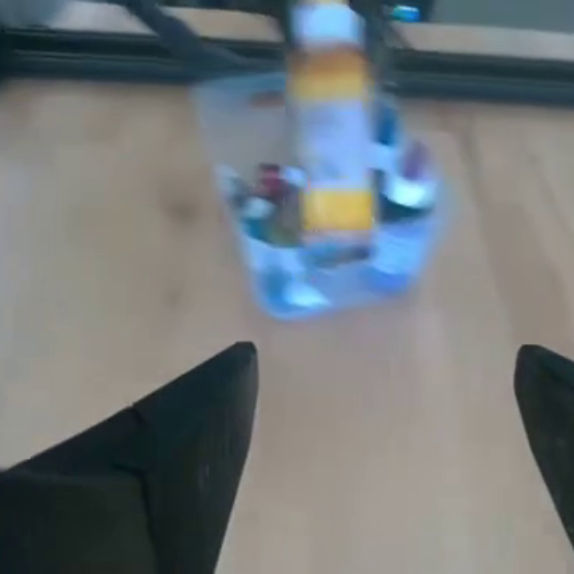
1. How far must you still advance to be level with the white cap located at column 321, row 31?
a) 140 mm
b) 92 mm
a
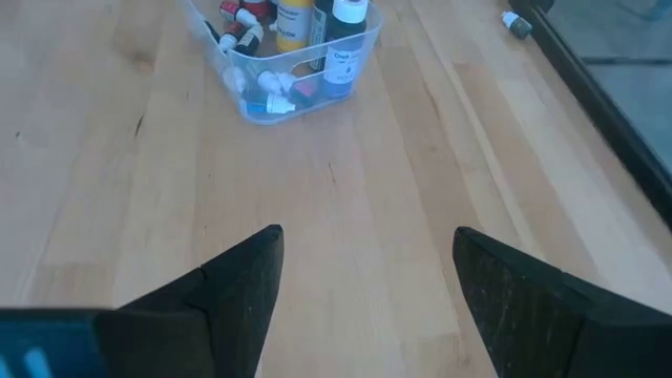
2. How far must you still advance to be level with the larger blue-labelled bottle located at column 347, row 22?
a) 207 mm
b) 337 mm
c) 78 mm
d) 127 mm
a
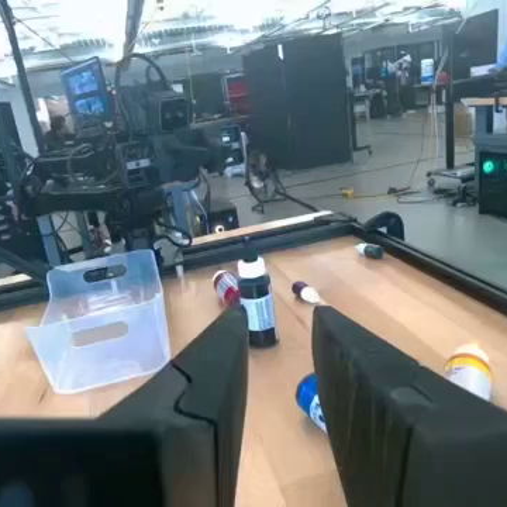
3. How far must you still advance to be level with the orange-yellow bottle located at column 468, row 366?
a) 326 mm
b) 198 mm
b
